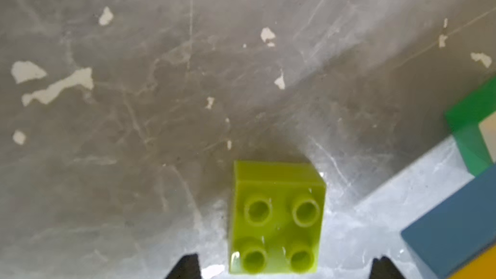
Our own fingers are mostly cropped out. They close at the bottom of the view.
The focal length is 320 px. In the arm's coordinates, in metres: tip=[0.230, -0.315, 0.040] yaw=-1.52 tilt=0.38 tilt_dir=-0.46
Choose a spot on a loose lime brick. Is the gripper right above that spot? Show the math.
Loose lime brick: pixel (278, 217)
Spot straight below the gripper: (271, 248)
Gap right in the picture ≈ 0.003 m
Gap up in the picture ≈ 0.010 m
Picture right, in the arm's axes = (cos(yaw), sin(yaw)) = (cos(-1.52), sin(-1.52)) = (0.051, -0.999)
Picture up, in the arm's axes = (-sin(yaw), cos(yaw)) = (0.999, 0.051)
Move = gap right · picture right + gap up · picture up = 0.003 · (0.051, -0.999) + 0.010 · (0.999, 0.051) = (0.010, -0.002) m
New position = tip + move = (0.230, -0.315) + (0.010, -0.002) = (0.240, -0.317) m
Distance to move = √(0.010² + (-0.002)²) = 0.010 m
Lined up (within 0.02 m)? 0.010 < 0.02, so yes
